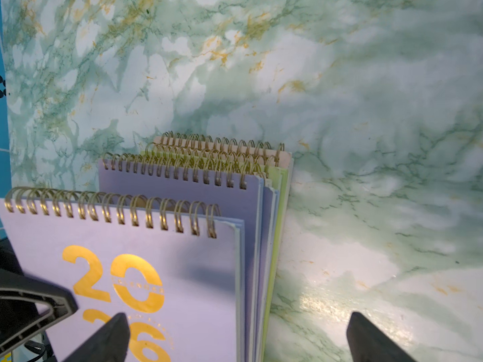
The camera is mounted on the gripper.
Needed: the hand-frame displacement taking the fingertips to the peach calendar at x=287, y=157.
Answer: right 1.6 inches, then up 1.5 inches, then forward 3.9 inches
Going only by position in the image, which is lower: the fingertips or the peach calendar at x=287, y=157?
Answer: the fingertips
